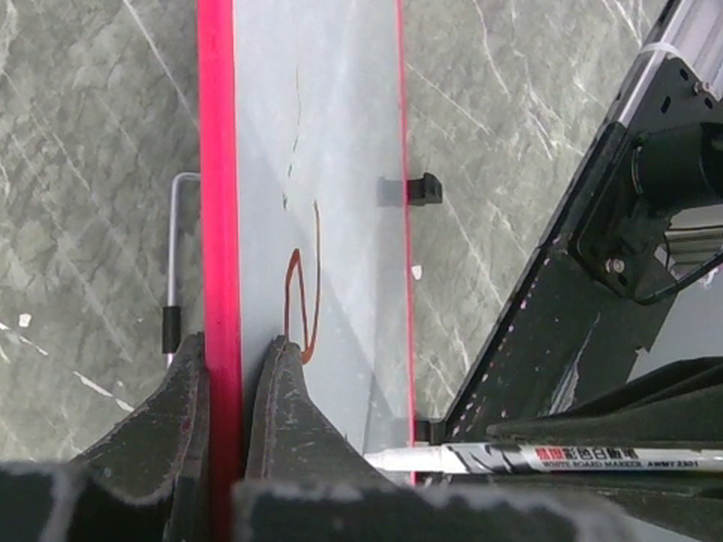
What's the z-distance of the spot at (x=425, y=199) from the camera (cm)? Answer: I'd estimate 43.2 centimeters.
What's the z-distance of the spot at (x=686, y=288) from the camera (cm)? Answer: I'd estimate 56.1 centimeters.
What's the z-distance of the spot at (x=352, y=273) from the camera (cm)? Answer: I'd estimate 24.4 centimeters.
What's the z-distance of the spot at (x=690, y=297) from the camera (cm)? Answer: I'd estimate 56.3 centimeters.
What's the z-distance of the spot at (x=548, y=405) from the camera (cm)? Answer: I'd estimate 48.3 centimeters.
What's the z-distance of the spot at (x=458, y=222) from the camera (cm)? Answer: I'd estimate 45.6 centimeters.
